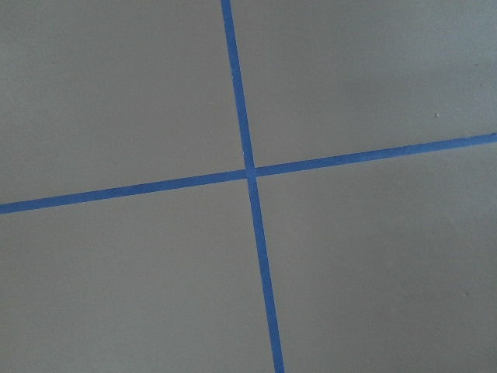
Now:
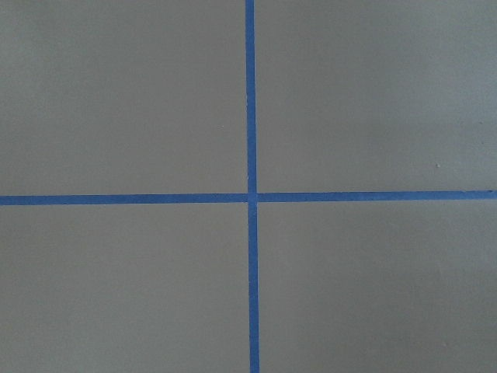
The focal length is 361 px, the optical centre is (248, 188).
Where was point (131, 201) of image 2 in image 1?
[128, 193]
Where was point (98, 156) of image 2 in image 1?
[87, 152]
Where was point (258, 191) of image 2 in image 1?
[255, 165]
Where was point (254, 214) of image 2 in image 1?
[254, 189]
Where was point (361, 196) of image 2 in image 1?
[362, 157]
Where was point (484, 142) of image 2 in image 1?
[482, 84]
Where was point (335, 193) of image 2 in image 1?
[334, 157]
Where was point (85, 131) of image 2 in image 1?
[70, 128]
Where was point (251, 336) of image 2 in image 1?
[268, 312]
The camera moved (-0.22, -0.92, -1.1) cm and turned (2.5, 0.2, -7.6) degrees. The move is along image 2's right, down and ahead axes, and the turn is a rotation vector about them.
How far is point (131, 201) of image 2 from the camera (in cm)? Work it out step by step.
In image 1: (128, 193)
Lens distortion: small
Corrected for the turn = (128, 193) rotated by (-2.5, -0.2, 7.6) degrees = (126, 193)
Parallax in y = 193 − 201 = -8 px, too small to triangulate
Depth by eye ≈ 38.9 cm
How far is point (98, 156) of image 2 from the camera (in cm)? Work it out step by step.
In image 1: (87, 152)
Lens distortion: small
Corrected for the turn = (87, 152) rotated by (-2.5, -0.2, 7.6) degrees = (91, 147)
Parallax in y = 147 − 156 = -9 px, too small to triangulate
Depth by eye ≈ 39.1 cm
